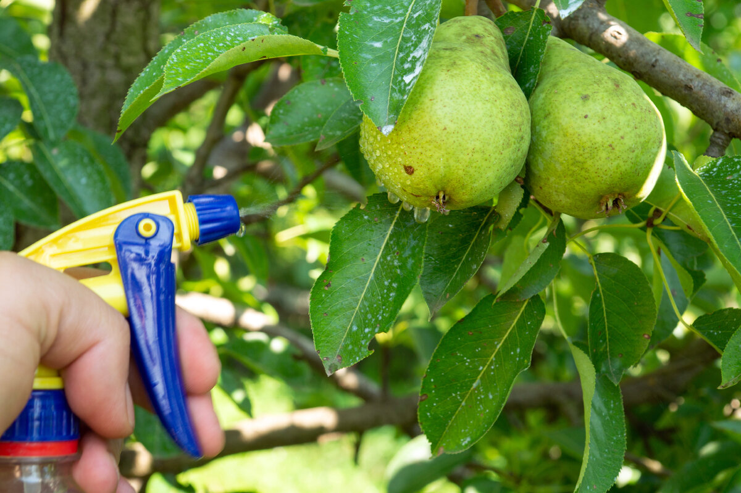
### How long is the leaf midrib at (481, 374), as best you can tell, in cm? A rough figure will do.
Roughly 8 cm at its longest.

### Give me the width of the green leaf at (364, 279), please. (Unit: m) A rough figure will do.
Looks like 0.04 m.

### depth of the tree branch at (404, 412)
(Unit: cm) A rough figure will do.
About 72 cm from the camera.

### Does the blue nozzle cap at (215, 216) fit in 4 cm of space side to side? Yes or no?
yes

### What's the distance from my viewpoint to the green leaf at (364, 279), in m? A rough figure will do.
Close to 0.40 m.

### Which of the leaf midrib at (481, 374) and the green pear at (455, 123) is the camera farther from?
The leaf midrib, by depth.

